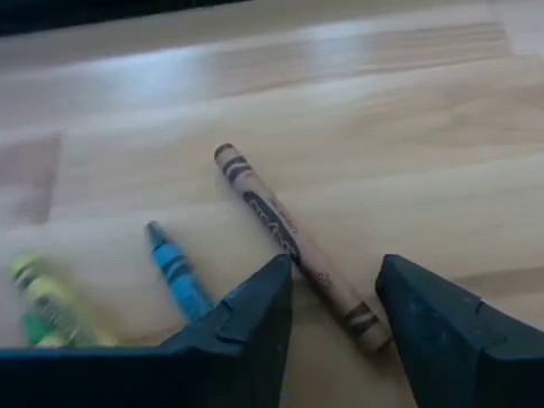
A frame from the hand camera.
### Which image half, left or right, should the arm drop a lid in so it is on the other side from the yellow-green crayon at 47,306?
right

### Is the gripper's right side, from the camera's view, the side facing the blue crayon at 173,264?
no

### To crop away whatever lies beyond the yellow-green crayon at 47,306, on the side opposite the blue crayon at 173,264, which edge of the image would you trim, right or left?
left

